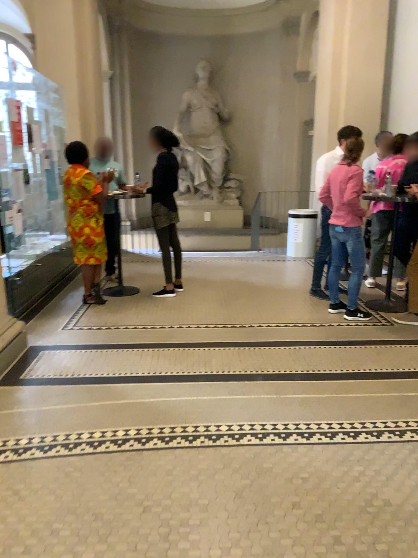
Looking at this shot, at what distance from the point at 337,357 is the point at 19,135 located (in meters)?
3.52

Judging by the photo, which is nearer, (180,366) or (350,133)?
(180,366)

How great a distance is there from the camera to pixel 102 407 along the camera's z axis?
2758 mm

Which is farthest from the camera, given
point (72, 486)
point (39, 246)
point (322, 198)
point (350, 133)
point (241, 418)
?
point (39, 246)

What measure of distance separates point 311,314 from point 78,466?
9.22ft

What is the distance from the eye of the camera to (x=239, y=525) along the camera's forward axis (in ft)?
6.15

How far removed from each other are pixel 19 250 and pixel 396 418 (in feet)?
11.5

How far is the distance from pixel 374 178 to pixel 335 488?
3113 millimetres

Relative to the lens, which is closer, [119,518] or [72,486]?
[119,518]

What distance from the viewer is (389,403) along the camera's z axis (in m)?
2.77

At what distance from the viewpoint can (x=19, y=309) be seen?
14.3 feet

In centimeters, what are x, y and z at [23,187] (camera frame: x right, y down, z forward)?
(-181, -87, 451)

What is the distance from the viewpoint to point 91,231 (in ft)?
14.8

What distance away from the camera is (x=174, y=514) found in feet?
6.34

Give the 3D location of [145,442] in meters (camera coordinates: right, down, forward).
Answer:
(-0.34, 0.86, 2.43)

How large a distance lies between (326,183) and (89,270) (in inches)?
97.6

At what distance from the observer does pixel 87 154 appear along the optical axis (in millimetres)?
4508

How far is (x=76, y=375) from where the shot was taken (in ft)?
10.5

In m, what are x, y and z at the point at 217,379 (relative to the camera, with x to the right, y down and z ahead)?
(0.05, 0.69, 3.12)

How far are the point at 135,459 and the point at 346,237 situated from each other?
9.48 ft

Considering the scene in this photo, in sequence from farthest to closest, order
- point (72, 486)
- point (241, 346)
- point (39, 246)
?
point (39, 246), point (241, 346), point (72, 486)

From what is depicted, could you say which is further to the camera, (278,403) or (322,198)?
(322,198)

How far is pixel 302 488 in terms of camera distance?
209 centimetres
